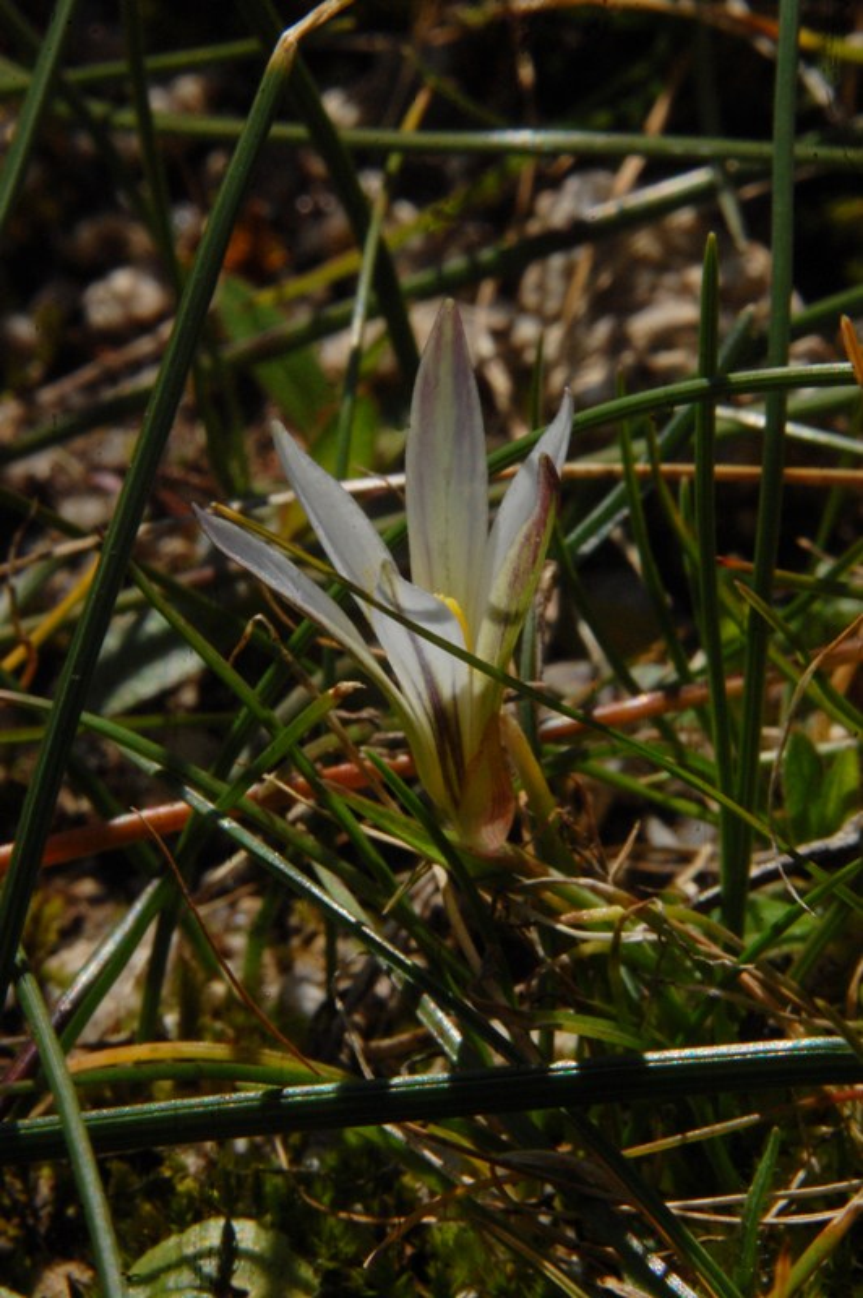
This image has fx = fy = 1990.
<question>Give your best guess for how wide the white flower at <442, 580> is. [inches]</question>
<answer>0.6 in.</answer>
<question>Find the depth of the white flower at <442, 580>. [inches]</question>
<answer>4.0 in.</answer>
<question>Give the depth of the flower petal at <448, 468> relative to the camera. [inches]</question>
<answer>3.9 in.</answer>
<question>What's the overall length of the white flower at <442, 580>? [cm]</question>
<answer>2.7 cm.</answer>
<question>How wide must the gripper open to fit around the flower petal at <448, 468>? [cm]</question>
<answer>0.4 cm.</answer>
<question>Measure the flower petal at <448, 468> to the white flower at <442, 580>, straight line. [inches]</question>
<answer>0.2 in.</answer>
